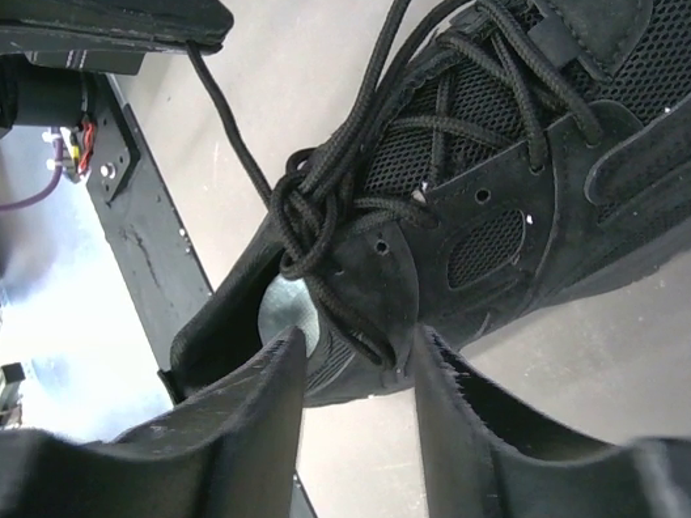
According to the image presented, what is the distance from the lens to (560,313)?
21.1cm

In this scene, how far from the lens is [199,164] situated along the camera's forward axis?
38.0 cm

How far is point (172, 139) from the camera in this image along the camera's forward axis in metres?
0.40

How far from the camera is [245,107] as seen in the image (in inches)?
13.16

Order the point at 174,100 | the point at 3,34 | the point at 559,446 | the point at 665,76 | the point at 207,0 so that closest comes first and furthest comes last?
1. the point at 559,446
2. the point at 665,76
3. the point at 3,34
4. the point at 207,0
5. the point at 174,100

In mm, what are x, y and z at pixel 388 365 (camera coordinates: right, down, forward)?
(15, 38, 182)

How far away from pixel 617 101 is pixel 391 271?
2.83 inches

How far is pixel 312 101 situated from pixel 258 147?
0.06 meters

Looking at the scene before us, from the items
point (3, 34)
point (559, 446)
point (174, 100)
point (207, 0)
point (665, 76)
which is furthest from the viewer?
point (174, 100)

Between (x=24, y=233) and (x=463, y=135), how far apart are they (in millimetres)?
700

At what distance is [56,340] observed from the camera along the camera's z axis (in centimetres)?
65.0

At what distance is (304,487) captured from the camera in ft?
1.16

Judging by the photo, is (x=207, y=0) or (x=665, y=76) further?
(x=207, y=0)

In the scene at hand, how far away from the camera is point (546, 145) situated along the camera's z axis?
12.7cm

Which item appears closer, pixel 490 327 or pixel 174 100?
pixel 490 327

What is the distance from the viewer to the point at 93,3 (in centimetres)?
15.9

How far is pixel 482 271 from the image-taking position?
150 millimetres

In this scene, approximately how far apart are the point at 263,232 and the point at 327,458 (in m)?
0.20

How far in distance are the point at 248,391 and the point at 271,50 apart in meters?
0.26

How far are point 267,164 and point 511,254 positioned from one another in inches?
8.39

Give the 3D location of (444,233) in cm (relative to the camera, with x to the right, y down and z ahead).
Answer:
(2.7, -0.7, 13.9)

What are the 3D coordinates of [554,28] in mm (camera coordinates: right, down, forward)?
(52, -57, 125)

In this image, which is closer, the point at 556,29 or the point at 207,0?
the point at 556,29
